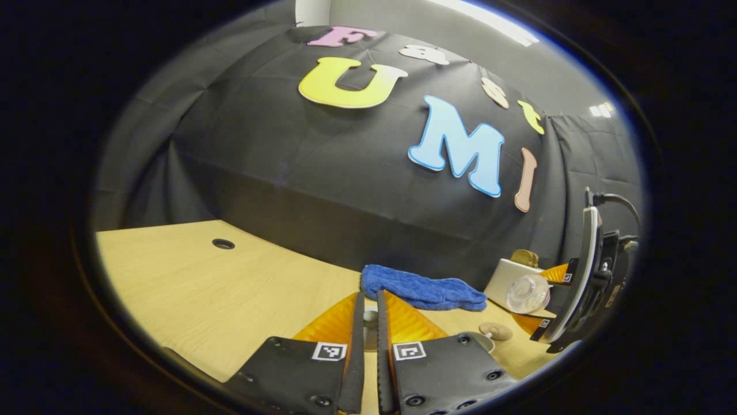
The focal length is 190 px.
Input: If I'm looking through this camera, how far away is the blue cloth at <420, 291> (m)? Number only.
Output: 0.383
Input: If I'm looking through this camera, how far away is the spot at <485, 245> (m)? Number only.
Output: 0.549
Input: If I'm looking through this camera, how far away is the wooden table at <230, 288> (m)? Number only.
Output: 0.199
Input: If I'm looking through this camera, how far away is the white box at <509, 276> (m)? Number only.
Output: 0.426
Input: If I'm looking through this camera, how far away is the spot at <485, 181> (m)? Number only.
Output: 0.543
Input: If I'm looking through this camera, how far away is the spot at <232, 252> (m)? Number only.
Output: 0.317
